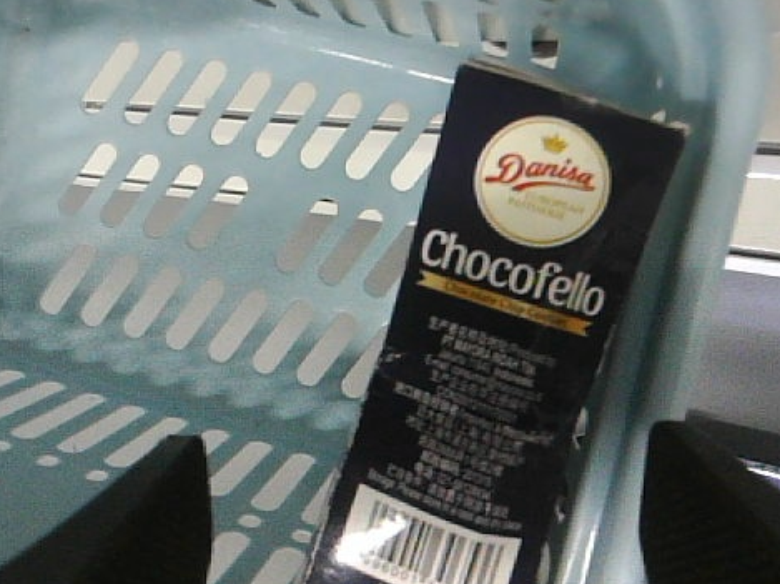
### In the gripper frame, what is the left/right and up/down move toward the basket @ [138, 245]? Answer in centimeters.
10.7 cm to the left and 3.0 cm down

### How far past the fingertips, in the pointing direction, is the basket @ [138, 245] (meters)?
~0.202 m

